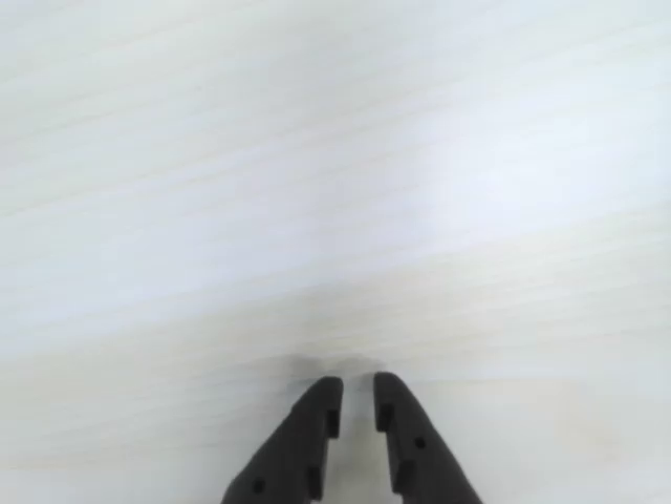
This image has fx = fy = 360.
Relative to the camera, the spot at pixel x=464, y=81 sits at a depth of 11.5 centimetres.
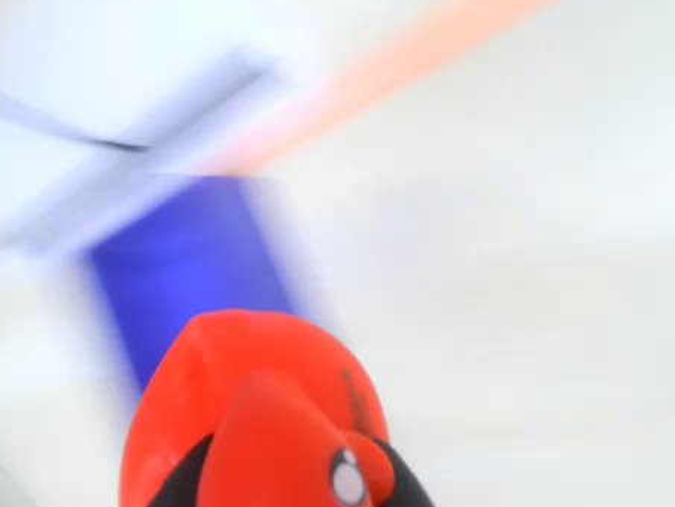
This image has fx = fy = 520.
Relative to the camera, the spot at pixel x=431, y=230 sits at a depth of 23.0 centimetres.
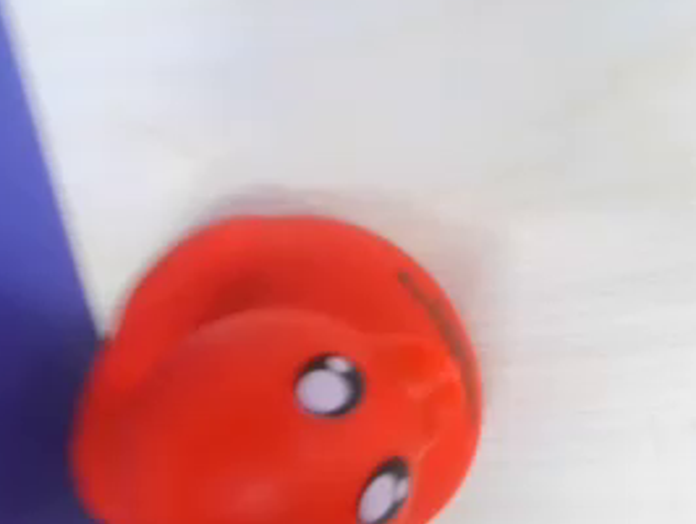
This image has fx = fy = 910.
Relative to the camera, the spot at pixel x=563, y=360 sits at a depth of 14.3 centimetres.
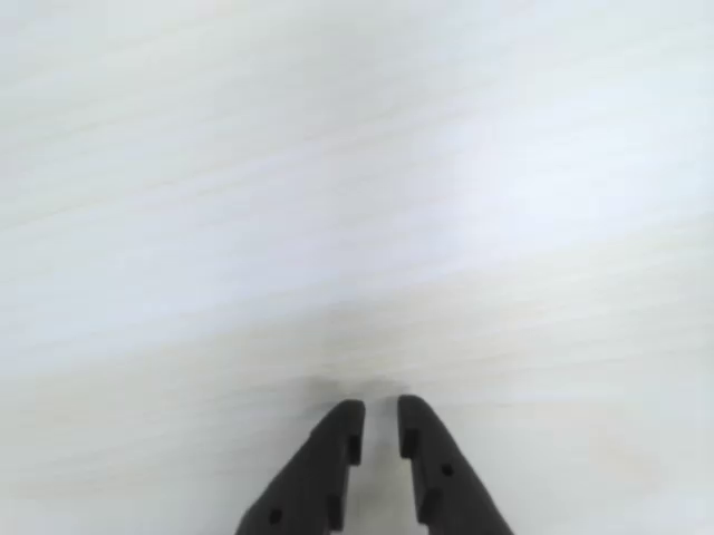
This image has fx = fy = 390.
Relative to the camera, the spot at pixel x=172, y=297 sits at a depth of 12.7 centimetres.
